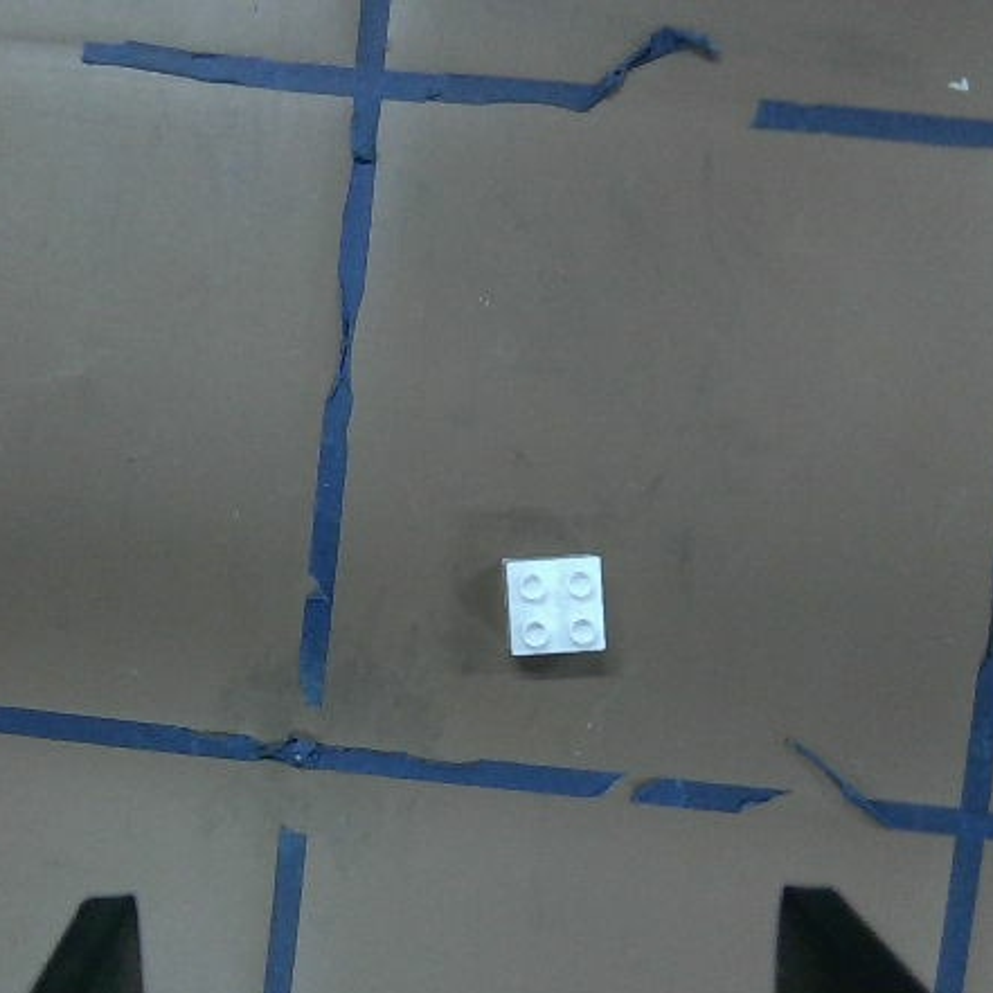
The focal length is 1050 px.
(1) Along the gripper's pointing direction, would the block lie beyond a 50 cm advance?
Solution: no
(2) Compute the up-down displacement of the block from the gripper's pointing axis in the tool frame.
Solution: Estimate: 1.8 cm up.
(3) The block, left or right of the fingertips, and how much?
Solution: About 4.7 cm to the right, I think.
